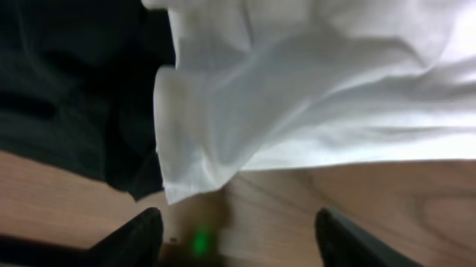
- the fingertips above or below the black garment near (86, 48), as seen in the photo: below
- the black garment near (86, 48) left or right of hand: left
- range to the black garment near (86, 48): 11 cm
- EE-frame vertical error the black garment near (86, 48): up: 6 cm
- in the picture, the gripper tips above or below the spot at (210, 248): above
